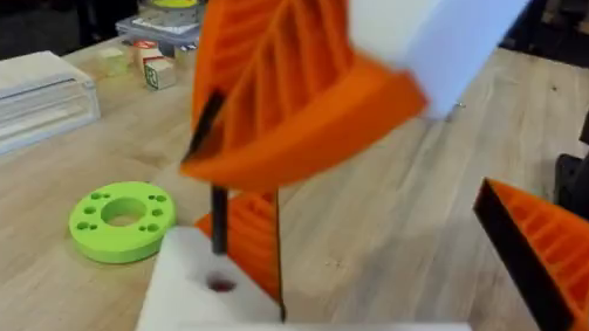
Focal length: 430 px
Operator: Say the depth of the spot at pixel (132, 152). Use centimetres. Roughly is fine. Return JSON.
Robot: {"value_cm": 47}
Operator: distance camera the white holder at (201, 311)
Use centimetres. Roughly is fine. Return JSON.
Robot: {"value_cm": 10}
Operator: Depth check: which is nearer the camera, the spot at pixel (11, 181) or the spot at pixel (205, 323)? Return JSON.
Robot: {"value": "spot at pixel (205, 323)"}
